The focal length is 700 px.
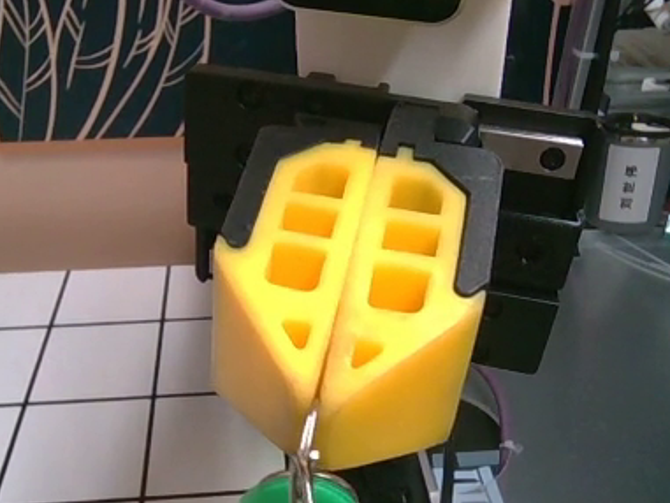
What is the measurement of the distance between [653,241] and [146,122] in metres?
0.538

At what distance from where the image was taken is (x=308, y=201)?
0.446 feet

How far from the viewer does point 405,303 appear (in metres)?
0.129

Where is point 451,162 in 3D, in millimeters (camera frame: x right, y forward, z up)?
(24, 145, 18)

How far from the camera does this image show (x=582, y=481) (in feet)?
1.565

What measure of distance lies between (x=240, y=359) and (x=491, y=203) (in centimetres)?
5.7

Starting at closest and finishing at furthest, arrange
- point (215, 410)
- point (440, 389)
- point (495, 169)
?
point (440, 389) → point (495, 169) → point (215, 410)

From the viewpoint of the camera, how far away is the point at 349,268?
0.126 meters

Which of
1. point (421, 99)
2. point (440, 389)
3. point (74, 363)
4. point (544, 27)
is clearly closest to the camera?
point (440, 389)

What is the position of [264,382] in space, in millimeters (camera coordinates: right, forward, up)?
(-12, 116, -22)

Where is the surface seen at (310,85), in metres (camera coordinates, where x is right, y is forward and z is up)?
(-0.006, 0.166, 0.039)

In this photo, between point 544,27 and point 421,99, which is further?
point 544,27

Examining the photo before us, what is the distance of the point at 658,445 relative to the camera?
0.507 meters

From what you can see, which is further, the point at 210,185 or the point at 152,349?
the point at 152,349

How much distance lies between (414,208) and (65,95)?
0.604 m

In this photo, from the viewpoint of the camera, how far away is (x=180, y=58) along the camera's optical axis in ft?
2.169

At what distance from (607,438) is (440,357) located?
0.449 meters

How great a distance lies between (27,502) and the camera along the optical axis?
442 millimetres

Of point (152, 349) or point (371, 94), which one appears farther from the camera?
point (152, 349)

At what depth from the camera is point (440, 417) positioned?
0.422 feet

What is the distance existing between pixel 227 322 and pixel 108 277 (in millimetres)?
587

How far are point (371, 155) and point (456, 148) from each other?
0.059ft

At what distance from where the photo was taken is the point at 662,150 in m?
0.718
